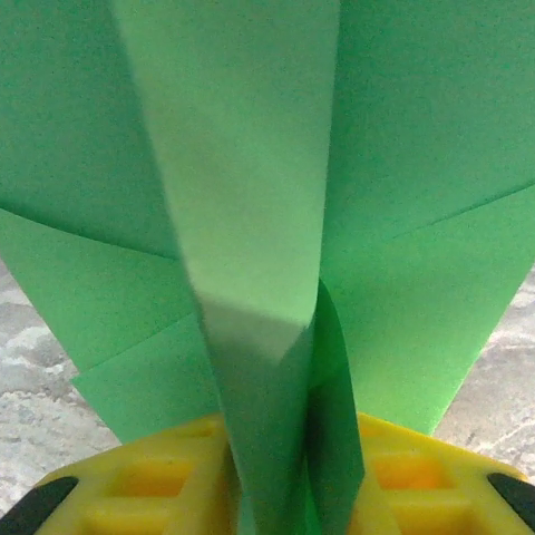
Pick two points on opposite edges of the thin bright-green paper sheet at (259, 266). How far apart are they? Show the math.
True size: about 10.1 cm
Endpoints: (8, 266), (529, 266)
Size in the image = 529 - 8 = 521 px
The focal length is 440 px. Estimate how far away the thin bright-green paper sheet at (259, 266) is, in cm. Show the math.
Depth = focal length * true size / size in the image = 440 * 10.1 / 521 = 8.5 cm
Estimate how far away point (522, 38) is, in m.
0.075
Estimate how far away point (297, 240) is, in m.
0.064
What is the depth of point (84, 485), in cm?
6.2
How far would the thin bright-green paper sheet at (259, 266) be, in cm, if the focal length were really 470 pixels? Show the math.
Depth = focal length * true size / size in the image = 470 * 10.1 / 521 = 9.1 cm
